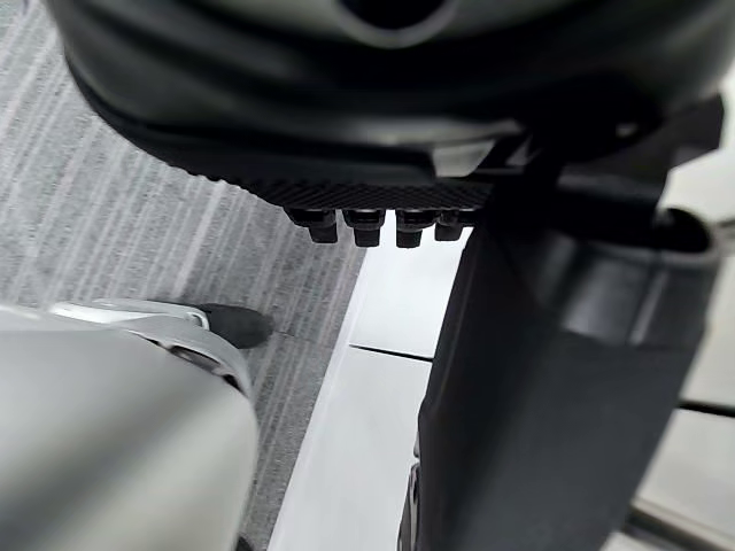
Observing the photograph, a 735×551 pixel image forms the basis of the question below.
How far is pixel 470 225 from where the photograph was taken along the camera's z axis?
10.2 centimetres

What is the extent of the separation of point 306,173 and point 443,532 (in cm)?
6.7

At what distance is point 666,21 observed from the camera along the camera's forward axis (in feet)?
0.12

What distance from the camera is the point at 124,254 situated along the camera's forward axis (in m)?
0.55

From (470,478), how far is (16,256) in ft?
2.40

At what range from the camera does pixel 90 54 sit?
0.04 metres

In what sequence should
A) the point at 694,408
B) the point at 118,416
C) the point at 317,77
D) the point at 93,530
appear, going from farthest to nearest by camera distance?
the point at 118,416
the point at 93,530
the point at 694,408
the point at 317,77

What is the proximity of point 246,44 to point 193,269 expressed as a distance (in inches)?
24.38

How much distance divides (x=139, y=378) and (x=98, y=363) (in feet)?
0.06

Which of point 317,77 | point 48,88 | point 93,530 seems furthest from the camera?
point 48,88

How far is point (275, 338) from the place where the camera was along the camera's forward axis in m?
0.61

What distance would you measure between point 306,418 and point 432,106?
2.097ft

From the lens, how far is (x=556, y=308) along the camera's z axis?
45mm

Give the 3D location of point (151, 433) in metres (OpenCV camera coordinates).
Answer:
(-0.112, 0.067, 0.165)

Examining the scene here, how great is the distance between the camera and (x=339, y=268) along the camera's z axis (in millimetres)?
654

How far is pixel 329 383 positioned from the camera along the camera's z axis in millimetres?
569

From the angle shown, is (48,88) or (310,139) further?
(48,88)

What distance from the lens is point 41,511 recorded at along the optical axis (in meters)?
0.12

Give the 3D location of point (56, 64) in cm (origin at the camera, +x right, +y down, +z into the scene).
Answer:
(-52.6, -36.8, 53.8)

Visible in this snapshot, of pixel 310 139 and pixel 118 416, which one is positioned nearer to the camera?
pixel 310 139

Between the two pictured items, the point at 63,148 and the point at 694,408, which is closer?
the point at 694,408

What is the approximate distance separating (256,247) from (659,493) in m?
0.61

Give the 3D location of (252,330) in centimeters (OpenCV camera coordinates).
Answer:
(-22.7, 6.4, 59.5)
